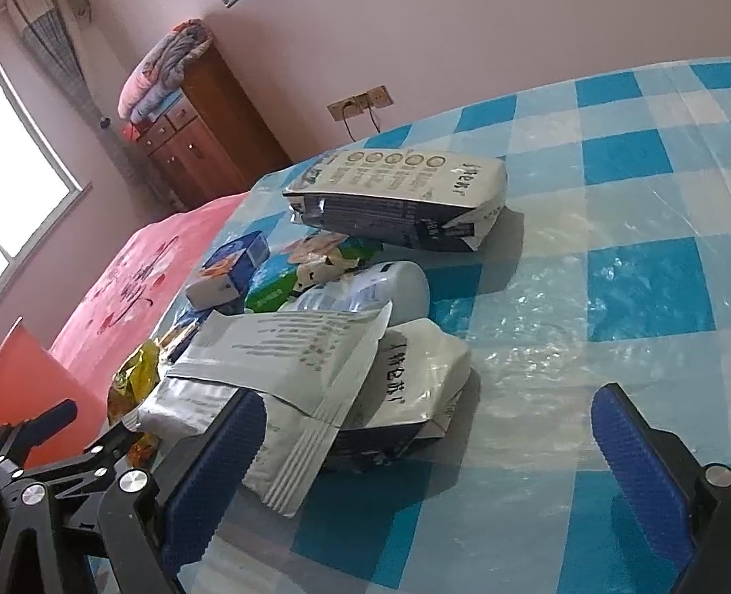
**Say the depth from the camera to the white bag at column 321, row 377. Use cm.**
15.6 cm

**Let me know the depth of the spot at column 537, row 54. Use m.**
1.109 m

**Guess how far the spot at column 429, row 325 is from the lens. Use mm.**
176 mm

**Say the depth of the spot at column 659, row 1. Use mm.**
738 mm

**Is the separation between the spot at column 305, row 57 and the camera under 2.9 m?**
yes

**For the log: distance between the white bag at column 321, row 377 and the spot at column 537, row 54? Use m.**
1.378 m

